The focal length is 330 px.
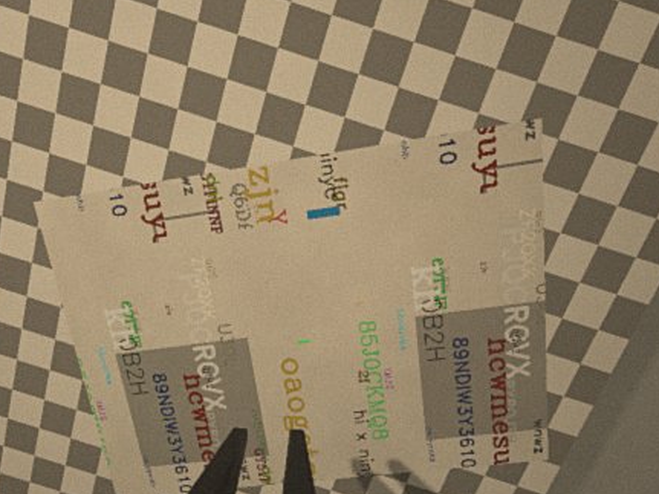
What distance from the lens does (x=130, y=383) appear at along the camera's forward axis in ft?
0.66

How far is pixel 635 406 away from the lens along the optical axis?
960 millimetres

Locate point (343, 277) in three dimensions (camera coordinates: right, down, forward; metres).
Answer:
(0.007, 0.021, 0.203)

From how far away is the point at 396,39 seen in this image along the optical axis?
0.20 meters

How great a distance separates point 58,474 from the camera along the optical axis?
205mm

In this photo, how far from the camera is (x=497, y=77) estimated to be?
0.20 m

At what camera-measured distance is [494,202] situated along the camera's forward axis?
20.3 centimetres

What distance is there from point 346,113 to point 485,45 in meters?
0.08

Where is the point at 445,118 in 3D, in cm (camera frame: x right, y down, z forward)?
(6.2, -6.7, 19.9)

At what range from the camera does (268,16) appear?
0.19 m

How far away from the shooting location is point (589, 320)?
0.692ft

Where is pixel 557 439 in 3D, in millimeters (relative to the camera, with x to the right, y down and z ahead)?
(145, 127, 216)

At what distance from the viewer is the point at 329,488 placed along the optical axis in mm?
213

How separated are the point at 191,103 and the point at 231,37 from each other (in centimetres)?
4.1
